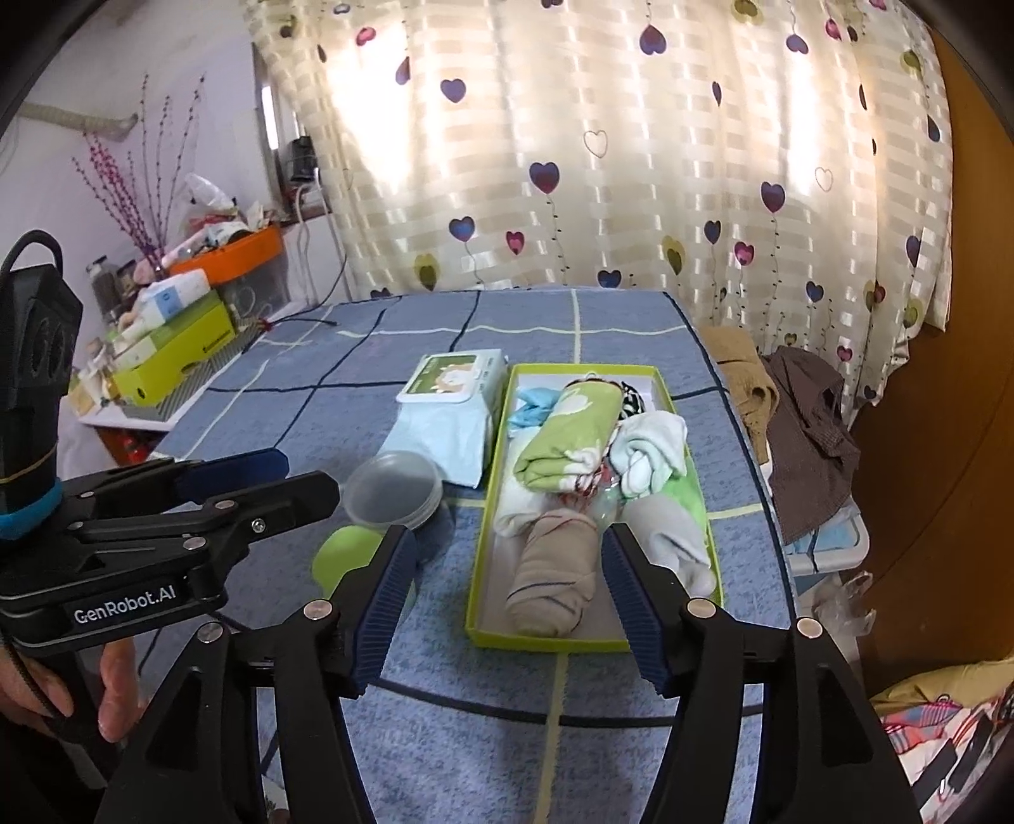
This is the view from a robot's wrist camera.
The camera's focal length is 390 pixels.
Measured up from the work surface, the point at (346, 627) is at 6.6 inches.
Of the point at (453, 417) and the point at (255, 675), the point at (255, 675) is higher.
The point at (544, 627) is 1.2 inches above the work surface.
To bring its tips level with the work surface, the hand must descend 5.2 inches.
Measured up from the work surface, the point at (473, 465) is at 1.4 inches.
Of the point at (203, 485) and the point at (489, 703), the point at (489, 703) is lower.
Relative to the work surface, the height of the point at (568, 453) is 3.1 inches.
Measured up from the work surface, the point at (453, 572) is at 0.0 inches.
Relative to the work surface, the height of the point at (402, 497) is 2.1 inches.
